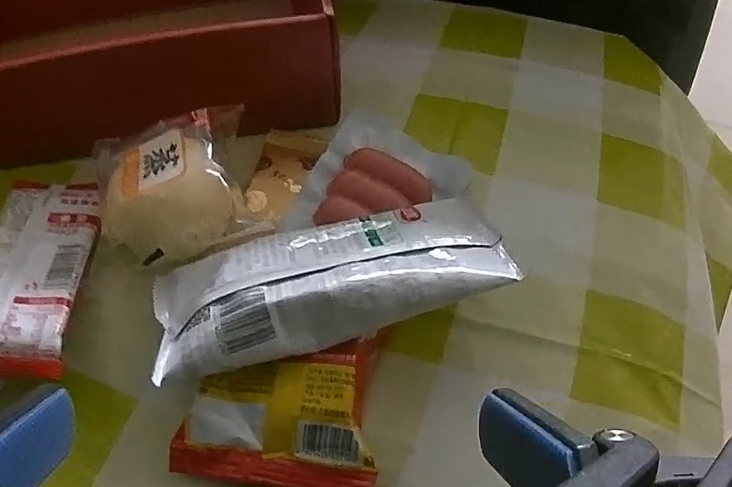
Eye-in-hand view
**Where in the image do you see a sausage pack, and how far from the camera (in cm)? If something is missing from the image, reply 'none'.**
(374, 178), 28.8 cm

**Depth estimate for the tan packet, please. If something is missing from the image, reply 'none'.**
About 30.5 cm.

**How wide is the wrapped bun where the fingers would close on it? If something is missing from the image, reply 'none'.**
About 6.0 cm.

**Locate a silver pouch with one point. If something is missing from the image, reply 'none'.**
(320, 295)

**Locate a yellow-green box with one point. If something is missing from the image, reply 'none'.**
none

